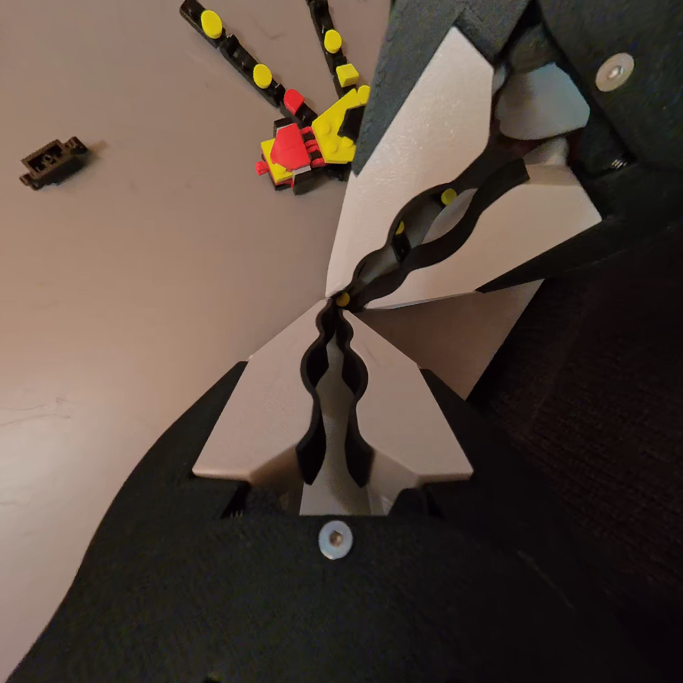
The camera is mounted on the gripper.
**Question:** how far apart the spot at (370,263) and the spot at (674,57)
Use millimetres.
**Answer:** 114

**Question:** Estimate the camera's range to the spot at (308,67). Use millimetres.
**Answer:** 142

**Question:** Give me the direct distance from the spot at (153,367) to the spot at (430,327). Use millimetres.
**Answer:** 147

